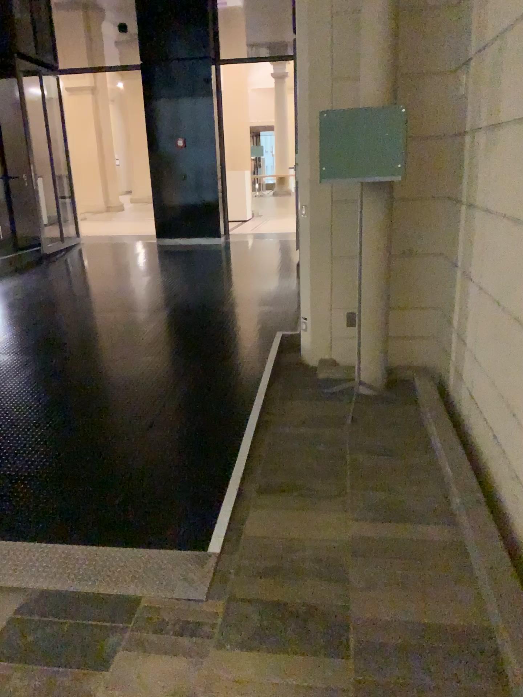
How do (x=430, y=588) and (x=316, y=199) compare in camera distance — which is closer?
(x=430, y=588)

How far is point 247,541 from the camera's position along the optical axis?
2457 millimetres

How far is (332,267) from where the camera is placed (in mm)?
4191

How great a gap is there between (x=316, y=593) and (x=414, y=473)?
3.32ft

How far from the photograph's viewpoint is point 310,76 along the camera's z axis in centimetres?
400

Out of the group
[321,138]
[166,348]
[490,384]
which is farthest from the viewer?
[166,348]

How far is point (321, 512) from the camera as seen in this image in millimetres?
2656

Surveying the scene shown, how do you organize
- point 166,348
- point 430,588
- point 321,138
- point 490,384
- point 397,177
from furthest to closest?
point 166,348 → point 397,177 → point 321,138 → point 490,384 → point 430,588

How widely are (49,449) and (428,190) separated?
3003mm

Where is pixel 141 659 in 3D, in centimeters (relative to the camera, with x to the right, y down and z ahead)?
(-39, 102, 189)

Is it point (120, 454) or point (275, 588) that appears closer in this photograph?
point (275, 588)

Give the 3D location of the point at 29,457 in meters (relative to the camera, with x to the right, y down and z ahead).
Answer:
(-1.25, 0.60, 3.11)

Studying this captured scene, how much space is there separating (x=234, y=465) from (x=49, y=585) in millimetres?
1085

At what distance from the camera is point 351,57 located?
3740 mm

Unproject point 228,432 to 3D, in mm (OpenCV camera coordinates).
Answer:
(-194, 497, 3336)

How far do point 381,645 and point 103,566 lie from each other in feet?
3.62

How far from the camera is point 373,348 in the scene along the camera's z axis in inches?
153

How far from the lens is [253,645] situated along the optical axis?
1920 mm

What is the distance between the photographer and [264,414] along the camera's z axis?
3703mm

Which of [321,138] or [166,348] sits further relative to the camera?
[166,348]

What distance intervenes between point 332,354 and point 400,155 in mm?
1530

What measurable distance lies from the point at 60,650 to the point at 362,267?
8.89 ft

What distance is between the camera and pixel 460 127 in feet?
12.5
